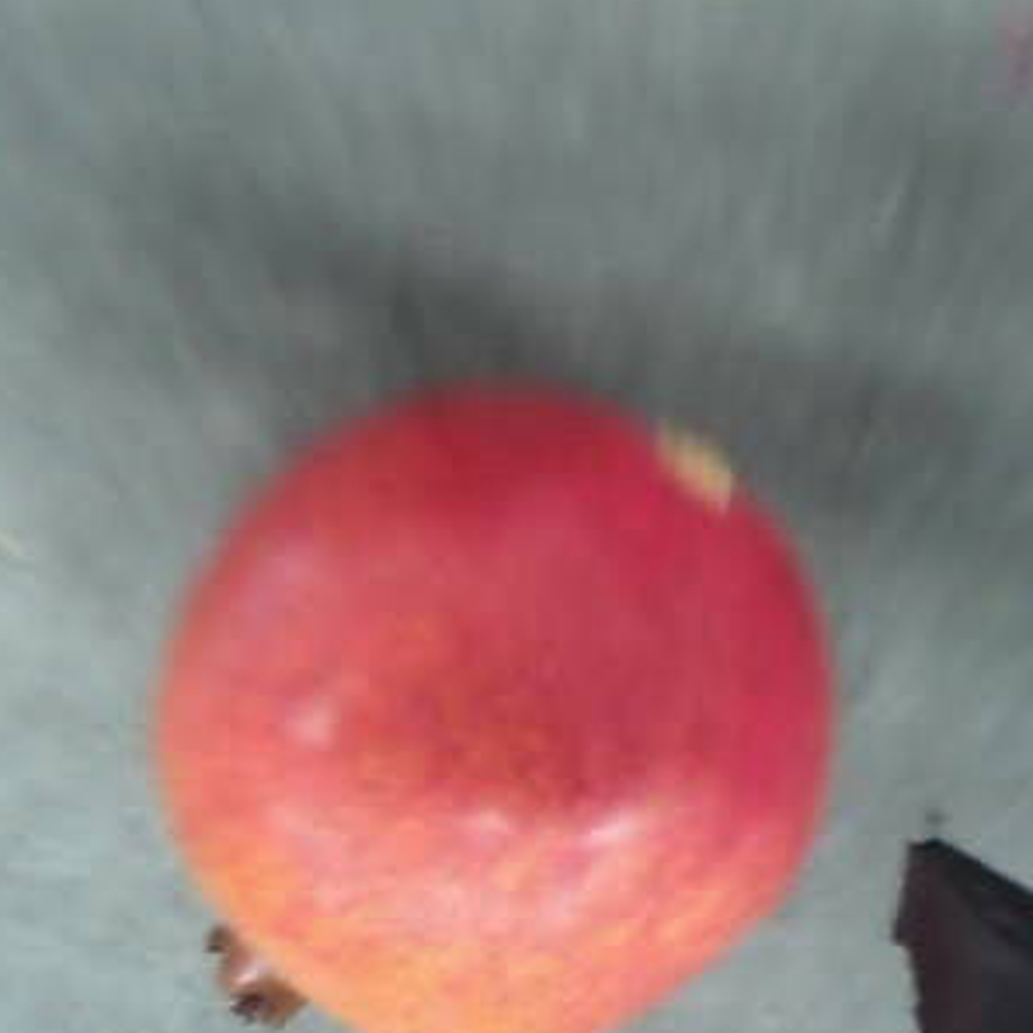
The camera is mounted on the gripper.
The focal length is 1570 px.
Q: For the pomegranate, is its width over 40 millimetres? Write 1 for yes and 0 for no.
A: 1
